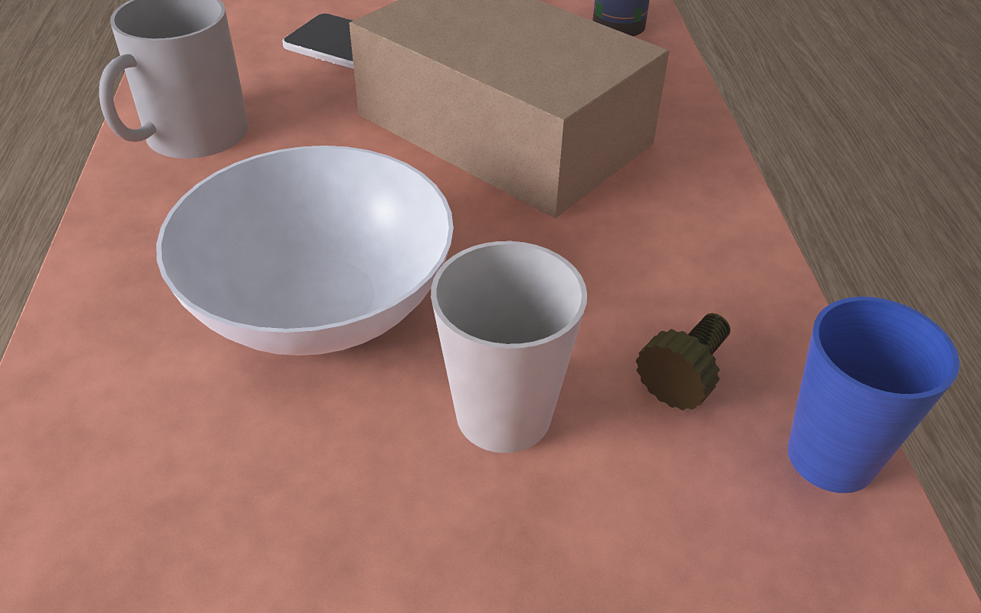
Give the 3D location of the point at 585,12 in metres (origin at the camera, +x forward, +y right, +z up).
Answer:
(0.933, 0.100, 0.312)

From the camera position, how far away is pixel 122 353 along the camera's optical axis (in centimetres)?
57.2

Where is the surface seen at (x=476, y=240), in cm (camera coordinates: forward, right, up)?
(66.0, -1.1, 5.0)

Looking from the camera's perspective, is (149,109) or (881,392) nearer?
(881,392)

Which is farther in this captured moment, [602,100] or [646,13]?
[646,13]

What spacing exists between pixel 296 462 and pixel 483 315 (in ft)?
0.456

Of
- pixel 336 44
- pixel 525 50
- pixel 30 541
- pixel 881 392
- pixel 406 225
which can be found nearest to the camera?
pixel 881 392

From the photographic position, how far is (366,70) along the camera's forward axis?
0.738m

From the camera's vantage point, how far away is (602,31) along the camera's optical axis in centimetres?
71.4

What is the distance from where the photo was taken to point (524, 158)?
2.185 ft

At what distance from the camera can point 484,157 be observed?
2.284 feet

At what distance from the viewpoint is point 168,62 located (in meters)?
0.669

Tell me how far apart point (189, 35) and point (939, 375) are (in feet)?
1.833

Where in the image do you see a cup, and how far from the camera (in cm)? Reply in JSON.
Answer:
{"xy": [857, 414], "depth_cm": 44.7}

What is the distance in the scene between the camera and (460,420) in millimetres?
518

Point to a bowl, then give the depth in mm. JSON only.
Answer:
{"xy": [306, 247], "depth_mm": 640}

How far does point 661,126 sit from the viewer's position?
776 millimetres

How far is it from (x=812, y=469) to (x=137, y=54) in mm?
559

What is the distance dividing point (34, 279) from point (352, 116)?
4.445ft
